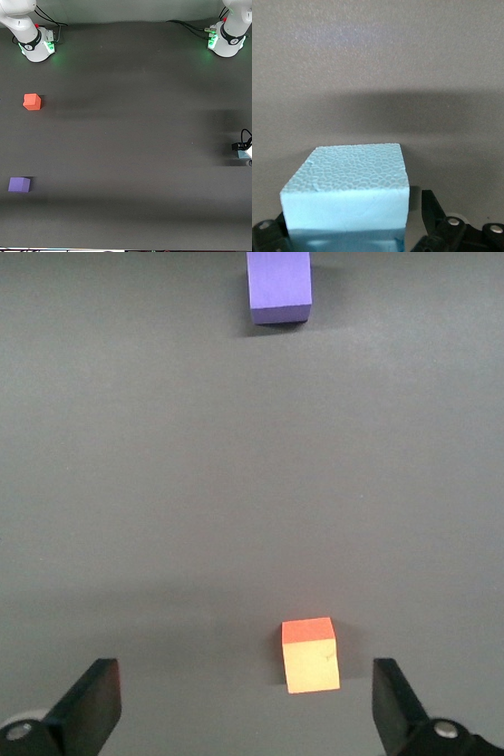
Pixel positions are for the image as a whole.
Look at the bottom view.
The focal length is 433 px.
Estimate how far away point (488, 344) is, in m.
0.476
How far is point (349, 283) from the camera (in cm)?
47.0
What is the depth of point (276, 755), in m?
0.579
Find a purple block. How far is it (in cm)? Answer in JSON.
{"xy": [278, 288], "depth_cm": 42.2}
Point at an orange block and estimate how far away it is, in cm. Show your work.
Position in the image: (309, 656)
Endpoints: (306, 619), (314, 691)
Size in the image = sqrt((314 - 306)**2 + (691 - 619)**2) = 72 px
Real size ~ 8.5 cm
Distance from the camera = focal length * real size / size in the image = 433 * 8.5 / 72 = 51.1 cm
